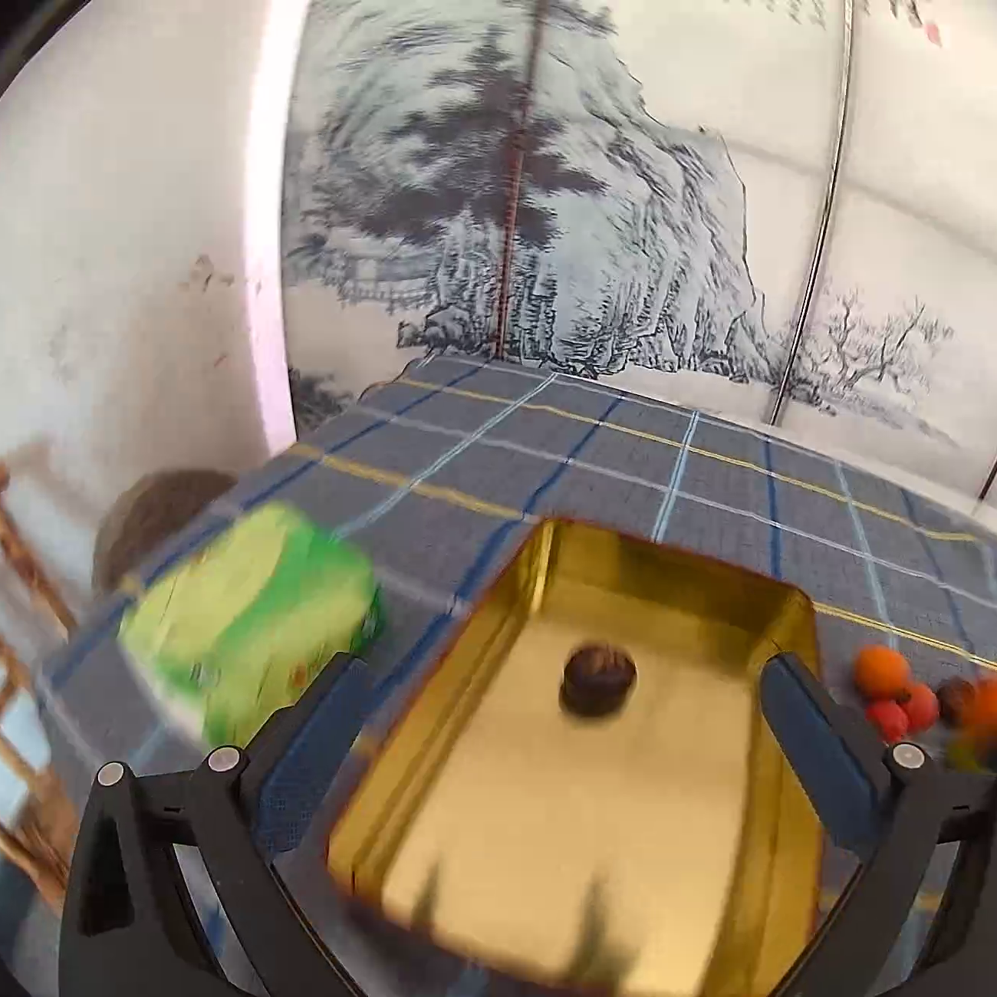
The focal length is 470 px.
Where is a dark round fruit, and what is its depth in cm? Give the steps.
Pixel: (598, 679)
Opposite edges: (562, 675), (633, 690)
Apparent size = √((633 - 562)² + (690 - 675)²) = 73 px
Physical size ≈ 3.8 cm
Depth = focal length × physical size / apparent size = 470 × 3.8 / 73 = 24.5 cm
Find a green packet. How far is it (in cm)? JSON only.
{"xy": [240, 614], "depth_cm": 17.8}
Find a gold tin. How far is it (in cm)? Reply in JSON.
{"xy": [671, 589], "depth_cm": 29.7}
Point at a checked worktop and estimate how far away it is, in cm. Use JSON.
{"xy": [722, 477], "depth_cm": 47.8}
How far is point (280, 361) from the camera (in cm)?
84.8
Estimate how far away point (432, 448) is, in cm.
44.7
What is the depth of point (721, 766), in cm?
21.5
